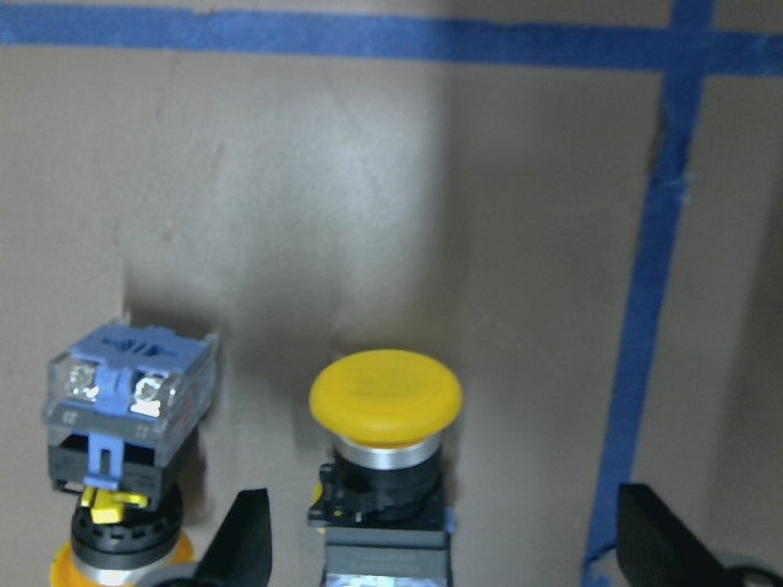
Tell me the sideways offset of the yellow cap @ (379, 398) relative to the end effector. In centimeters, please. 1.6 left
